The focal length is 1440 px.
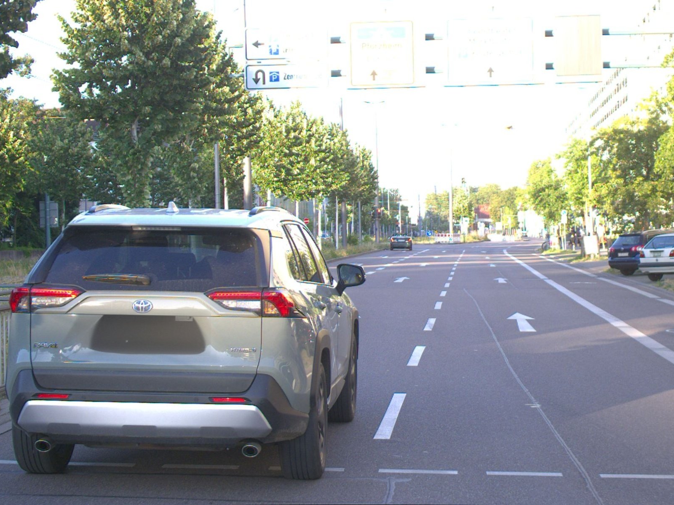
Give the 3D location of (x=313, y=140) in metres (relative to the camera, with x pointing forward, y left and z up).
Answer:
(66.88, 1.08, 5.15)

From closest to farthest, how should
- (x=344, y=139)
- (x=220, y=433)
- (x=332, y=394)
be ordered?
(x=220, y=433) → (x=332, y=394) → (x=344, y=139)

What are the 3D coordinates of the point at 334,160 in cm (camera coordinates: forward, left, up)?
(6708, 11, 423)

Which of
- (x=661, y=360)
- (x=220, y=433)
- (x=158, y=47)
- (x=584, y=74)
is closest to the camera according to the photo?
(x=220, y=433)

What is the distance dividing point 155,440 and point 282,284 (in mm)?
1111

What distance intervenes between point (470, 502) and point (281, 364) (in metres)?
1.84

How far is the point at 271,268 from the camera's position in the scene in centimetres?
792

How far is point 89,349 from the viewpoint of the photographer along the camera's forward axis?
7494 mm

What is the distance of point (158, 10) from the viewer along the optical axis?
1074 inches

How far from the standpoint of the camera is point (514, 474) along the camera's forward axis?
9.56m

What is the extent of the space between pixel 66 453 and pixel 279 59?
33.6m

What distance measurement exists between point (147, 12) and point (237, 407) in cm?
2073

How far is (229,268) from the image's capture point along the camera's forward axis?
25.3 feet

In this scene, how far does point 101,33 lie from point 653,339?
40.7 ft

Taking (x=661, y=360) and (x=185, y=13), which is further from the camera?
(x=185, y=13)

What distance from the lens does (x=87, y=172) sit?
67.9m

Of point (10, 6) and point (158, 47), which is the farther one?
point (158, 47)

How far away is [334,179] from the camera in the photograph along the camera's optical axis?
67.7 meters

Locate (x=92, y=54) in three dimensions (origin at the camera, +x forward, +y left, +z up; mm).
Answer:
(28238, 4779, 3857)

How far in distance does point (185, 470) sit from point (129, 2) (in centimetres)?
2067

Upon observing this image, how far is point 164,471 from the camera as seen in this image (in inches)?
296

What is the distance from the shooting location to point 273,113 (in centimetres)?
4780

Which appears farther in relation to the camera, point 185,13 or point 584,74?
point 584,74
